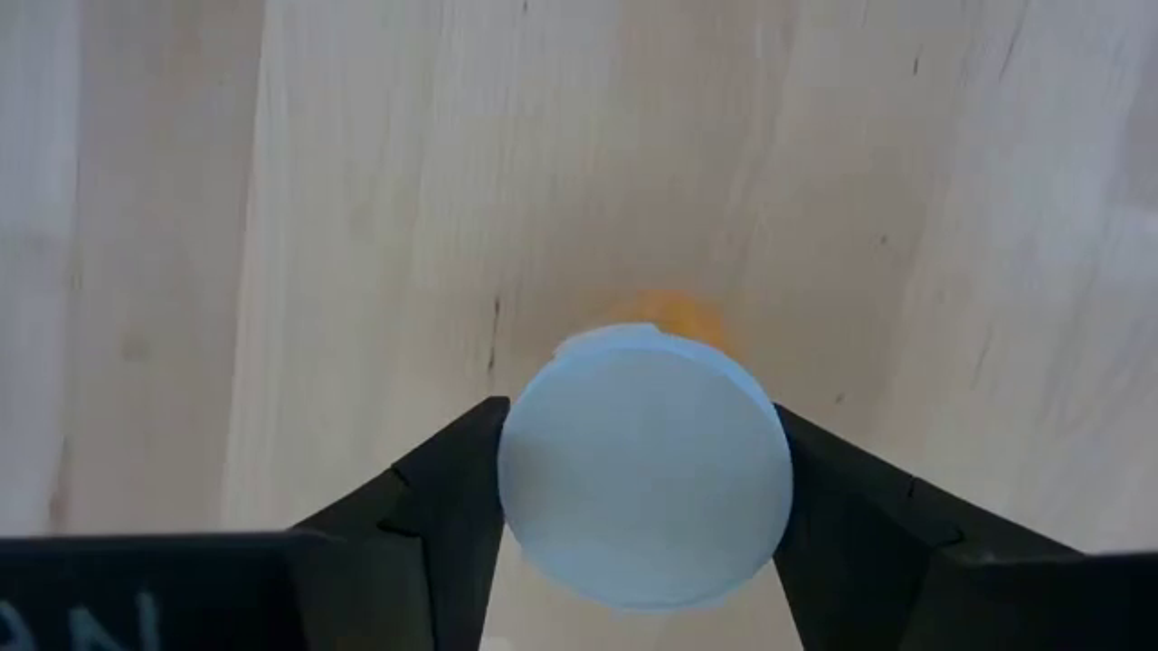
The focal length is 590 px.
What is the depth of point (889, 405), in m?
0.171
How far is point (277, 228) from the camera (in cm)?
16.4
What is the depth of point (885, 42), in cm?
15.5
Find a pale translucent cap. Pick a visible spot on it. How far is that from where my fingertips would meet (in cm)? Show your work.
Where the fingertips would meet: at (638, 433), depth ~ 11.0 cm
Pale translucent cap: at (645, 463), depth ~ 8.7 cm
Forward = object depth - fingertip depth = 8.7 - 11.0 = -2.3 cm
Right of the fingertips ~ -0.1 cm
Down from the fingertips ~ 0.1 cm
Straight-line distance = sqrt(forward**2 + right**2 + down**2) = sqrt((-2.3)**2 + (-0.1)**2 + 0.1**2) = 2.3 cm
